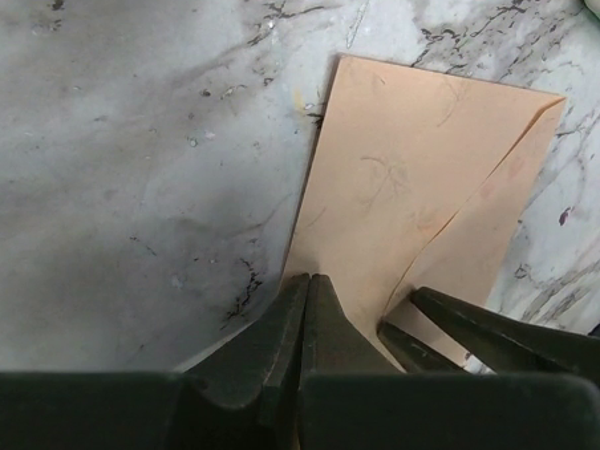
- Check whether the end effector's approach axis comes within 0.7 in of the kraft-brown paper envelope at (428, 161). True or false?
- false
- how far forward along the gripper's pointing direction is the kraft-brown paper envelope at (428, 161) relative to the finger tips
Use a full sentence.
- The along-axis distance from the fingertips to the kraft-brown paper envelope at (428, 161) works out to 3.8 cm.
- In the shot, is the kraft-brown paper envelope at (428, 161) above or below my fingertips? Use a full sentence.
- In the shot, the kraft-brown paper envelope at (428, 161) is above the fingertips.
